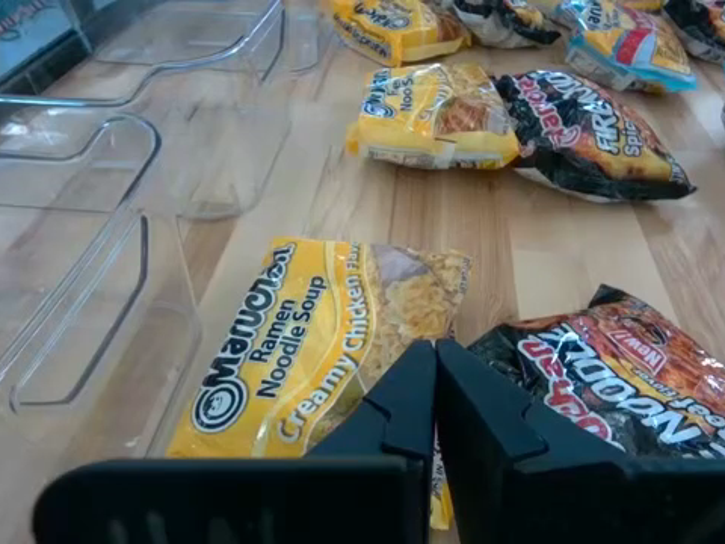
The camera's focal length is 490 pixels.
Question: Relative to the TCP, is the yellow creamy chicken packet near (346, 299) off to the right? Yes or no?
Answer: No

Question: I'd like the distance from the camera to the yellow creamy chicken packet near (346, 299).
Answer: 229 millimeters

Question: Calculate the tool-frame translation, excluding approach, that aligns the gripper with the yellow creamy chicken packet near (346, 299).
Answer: Left 29 millimeters / down 33 millimeters

